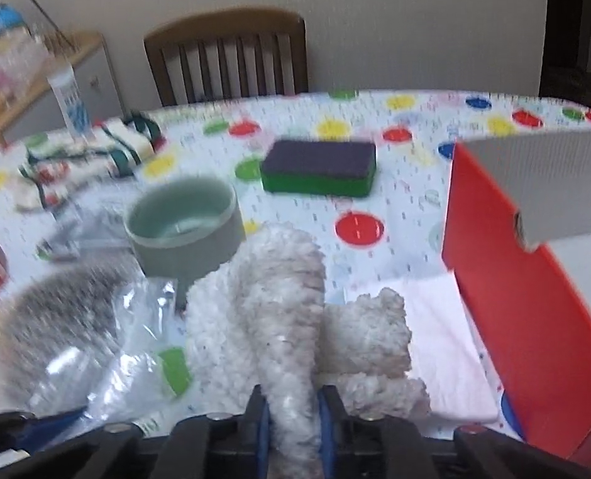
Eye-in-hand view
<question>depth of the surface at <205, 140></question>
<answer>It's about 55.9 cm away.</answer>
<question>How far does the surface at <238, 34> lie from the point of view of this shot?</question>
<answer>Approximately 112.4 cm.</answer>
<question>Could you estimate how far the surface at <18, 362> is from the camera?</question>
<answer>Close to 28.5 cm.</answer>
<question>Quick one: depth of the surface at <438, 4>?</question>
<answer>110.2 cm from the camera.</answer>
<question>Is the surface at <5, 258> nearer than 60 cm to the camera or not?</question>
<answer>Yes.</answer>
